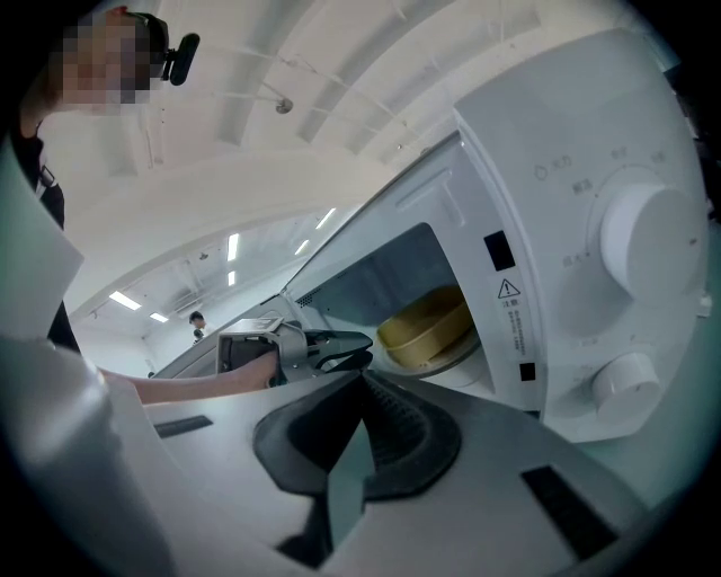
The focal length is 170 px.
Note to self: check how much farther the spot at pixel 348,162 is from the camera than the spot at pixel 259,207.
Roughly 151.8 centimetres.
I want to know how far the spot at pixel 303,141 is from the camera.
Estimated at 271.8 centimetres.
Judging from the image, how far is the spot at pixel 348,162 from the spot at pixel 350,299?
approx 427.2 centimetres
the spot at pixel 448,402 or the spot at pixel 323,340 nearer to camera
The spot at pixel 448,402 is closer.
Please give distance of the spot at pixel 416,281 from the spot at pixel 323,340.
29.5 centimetres
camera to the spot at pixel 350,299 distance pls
It's 41.5 centimetres away.
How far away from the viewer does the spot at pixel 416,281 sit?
Close to 42.1 centimetres.
